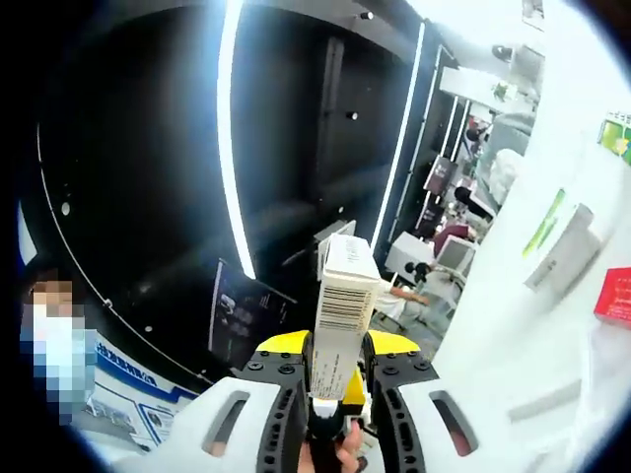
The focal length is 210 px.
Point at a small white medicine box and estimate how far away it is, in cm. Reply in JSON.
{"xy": [342, 296], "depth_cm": 9.5}
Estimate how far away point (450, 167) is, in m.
2.878
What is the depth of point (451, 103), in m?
4.446
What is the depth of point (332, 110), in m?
2.493
